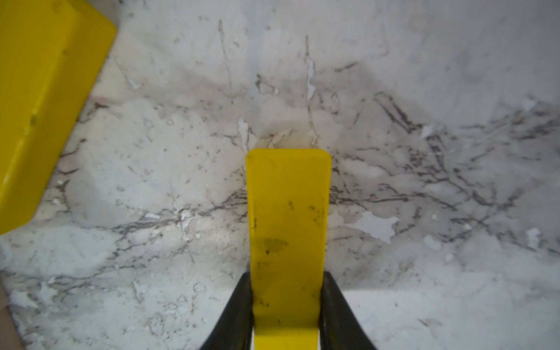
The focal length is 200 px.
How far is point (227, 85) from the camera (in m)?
0.074
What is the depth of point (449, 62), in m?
0.072
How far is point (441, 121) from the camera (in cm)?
7.7
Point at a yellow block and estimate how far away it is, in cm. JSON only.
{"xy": [288, 175], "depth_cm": 6.9}
